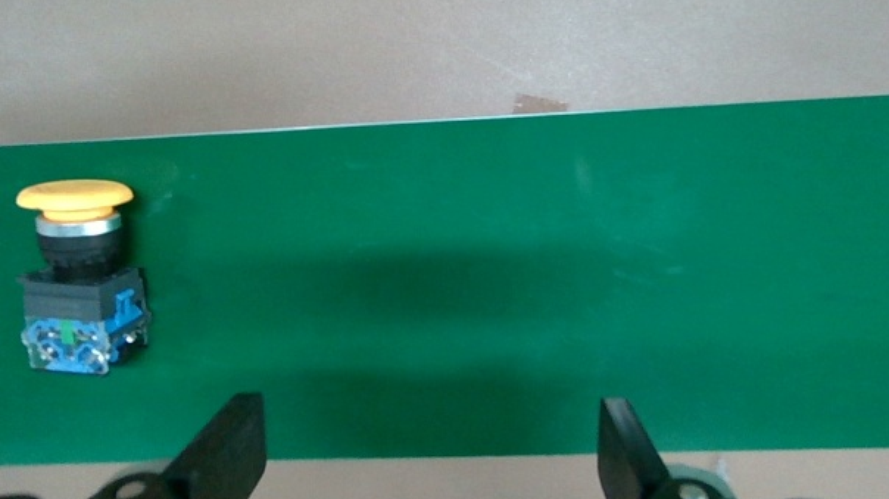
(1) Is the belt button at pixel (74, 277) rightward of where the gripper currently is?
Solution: no
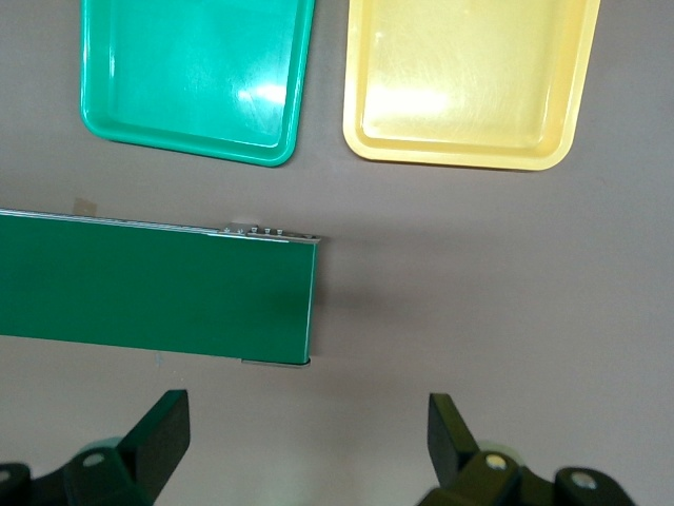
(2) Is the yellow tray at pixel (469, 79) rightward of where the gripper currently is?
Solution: yes
